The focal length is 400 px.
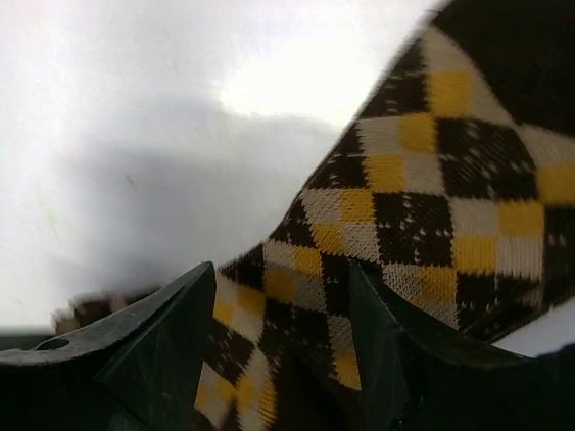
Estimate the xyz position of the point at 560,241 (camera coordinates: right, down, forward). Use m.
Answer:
(0.078, 0.007, 0.112)

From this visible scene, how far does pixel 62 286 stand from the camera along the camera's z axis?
0.718ft

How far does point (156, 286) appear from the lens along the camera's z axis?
0.623 feet

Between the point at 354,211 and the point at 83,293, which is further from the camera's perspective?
the point at 83,293

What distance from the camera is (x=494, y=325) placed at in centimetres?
12.1

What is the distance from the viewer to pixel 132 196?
188 millimetres

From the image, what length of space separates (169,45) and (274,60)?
0.049 meters

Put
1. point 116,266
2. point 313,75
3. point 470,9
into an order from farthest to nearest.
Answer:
point 116,266 → point 313,75 → point 470,9

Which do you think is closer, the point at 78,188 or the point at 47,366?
the point at 47,366

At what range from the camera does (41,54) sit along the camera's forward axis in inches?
7.82

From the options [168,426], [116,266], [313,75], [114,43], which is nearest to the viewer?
[168,426]

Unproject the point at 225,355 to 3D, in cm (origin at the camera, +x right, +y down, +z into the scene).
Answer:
(-2.7, 6.1, 17.3)

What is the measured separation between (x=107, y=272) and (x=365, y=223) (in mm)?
137

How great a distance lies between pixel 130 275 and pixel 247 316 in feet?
0.221

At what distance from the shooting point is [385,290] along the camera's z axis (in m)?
0.112

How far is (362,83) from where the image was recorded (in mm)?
136

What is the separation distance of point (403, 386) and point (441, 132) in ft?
0.265

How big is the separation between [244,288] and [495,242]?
9.6 cm

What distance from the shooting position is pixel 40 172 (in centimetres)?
21.2

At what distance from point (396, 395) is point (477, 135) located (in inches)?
3.18

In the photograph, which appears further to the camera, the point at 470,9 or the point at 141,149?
the point at 141,149

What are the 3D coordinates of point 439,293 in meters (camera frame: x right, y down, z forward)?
(0.048, 0.025, 0.126)

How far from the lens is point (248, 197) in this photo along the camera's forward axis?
0.530ft
